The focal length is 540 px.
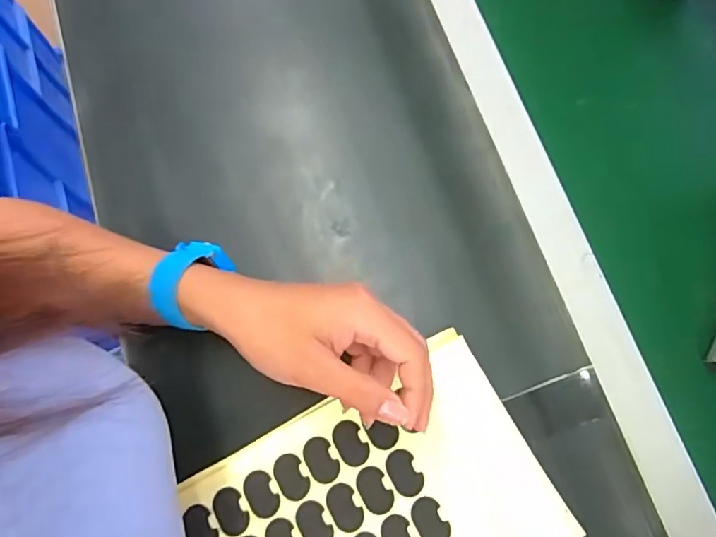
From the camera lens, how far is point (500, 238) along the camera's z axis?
381 mm

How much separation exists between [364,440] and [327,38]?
0.312m

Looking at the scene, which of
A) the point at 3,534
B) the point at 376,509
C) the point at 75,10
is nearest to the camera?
the point at 3,534

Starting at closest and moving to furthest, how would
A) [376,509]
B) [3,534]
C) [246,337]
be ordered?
[3,534] < [246,337] < [376,509]

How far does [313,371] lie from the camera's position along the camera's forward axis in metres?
0.288

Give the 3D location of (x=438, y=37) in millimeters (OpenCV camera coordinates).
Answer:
(64, -184, 415)

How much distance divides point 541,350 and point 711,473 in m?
0.176

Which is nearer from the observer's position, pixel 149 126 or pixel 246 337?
pixel 246 337

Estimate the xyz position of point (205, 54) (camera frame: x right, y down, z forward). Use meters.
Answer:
(-0.128, -0.179, 0.440)

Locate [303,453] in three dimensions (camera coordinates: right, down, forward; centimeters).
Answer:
(-3.6, 12.2, 36.3)

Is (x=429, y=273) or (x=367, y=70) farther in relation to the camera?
(x=367, y=70)

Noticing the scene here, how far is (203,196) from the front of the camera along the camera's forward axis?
1.370 ft

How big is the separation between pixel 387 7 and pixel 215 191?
0.203m

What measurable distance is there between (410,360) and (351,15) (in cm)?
29.1

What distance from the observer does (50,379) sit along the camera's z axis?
221mm

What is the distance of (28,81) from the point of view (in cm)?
67.3

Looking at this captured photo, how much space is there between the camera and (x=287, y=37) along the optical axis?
0.437 m

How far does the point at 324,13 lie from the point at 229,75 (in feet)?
0.308

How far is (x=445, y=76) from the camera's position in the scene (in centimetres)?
41.0

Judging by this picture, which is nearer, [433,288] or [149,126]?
[433,288]

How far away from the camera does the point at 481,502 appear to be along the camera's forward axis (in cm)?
35.0

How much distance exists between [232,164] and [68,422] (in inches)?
9.76

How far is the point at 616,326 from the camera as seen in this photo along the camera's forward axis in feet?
1.185
